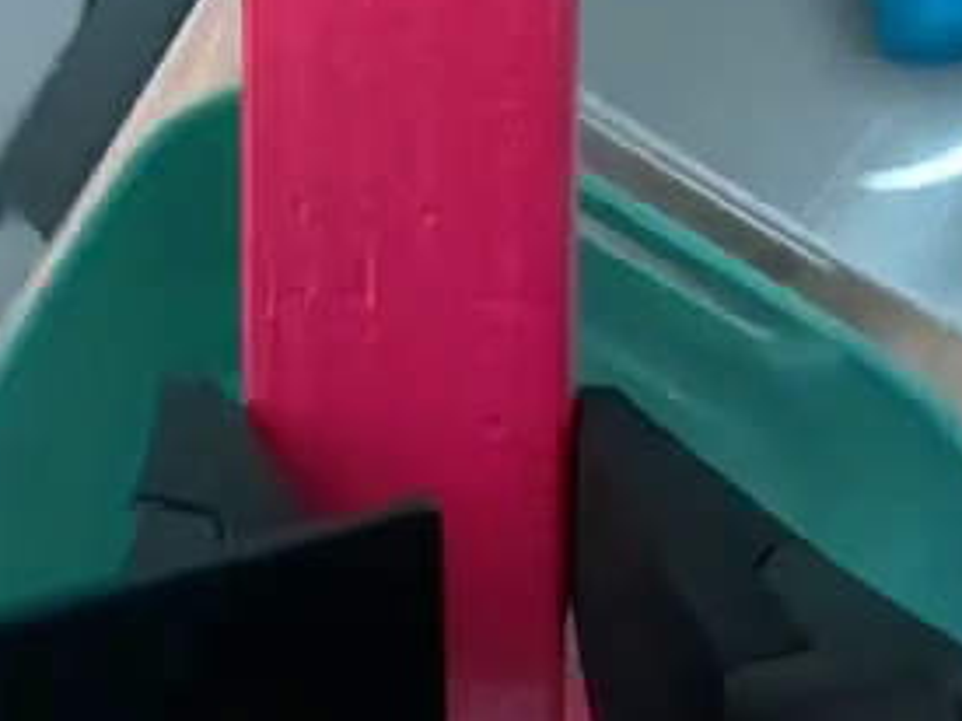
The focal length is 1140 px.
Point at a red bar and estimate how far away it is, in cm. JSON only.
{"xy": [414, 215], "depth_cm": 9.1}
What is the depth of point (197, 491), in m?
0.07
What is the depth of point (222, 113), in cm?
17.2
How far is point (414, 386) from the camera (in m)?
0.09
